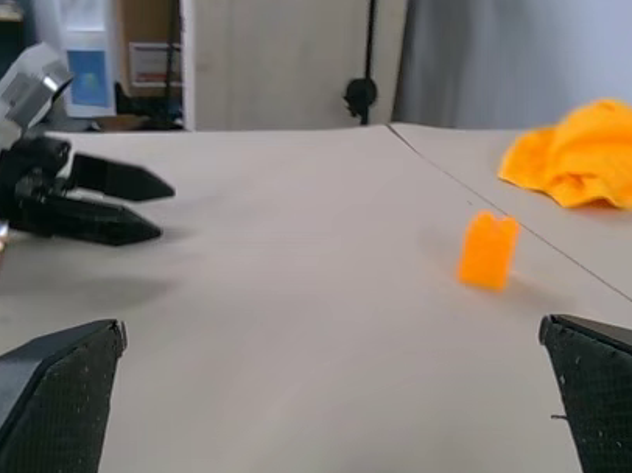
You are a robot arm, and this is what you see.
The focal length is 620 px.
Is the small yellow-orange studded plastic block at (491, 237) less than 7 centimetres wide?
yes

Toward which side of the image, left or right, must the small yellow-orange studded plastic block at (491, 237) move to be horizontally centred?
left

